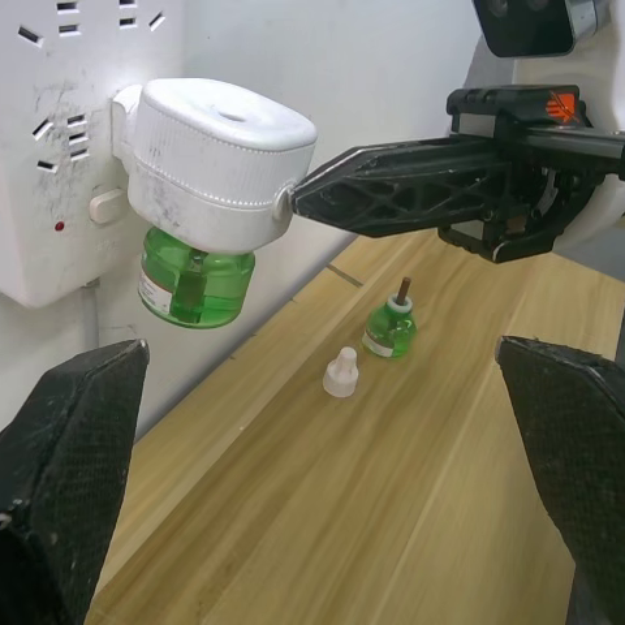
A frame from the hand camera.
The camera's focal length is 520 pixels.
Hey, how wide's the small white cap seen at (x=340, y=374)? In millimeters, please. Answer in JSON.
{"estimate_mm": 26}
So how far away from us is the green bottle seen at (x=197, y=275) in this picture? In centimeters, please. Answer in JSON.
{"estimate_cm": 18.0}
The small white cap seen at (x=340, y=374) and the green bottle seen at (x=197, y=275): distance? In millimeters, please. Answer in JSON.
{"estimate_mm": 248}
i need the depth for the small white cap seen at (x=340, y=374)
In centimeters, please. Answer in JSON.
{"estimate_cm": 40.8}
